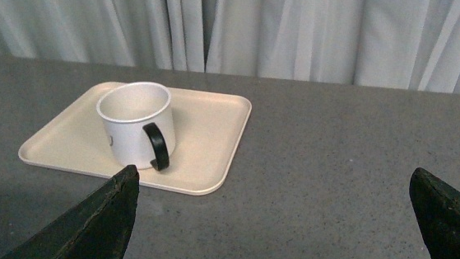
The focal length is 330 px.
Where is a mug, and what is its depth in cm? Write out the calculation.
Pixel: (135, 111)
Edge pixels: (131, 83), (140, 169)
Size in pixels = sqrt((140 - 131)^2 + (169 - 83)^2) = 86 px
Actual size: about 11.8 cm
Depth = focal length * actual size / size in pixels = 330 * 11.8 / 86 = 45.3 cm
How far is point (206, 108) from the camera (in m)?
0.571
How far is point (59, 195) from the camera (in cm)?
40.6
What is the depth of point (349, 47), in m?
0.609
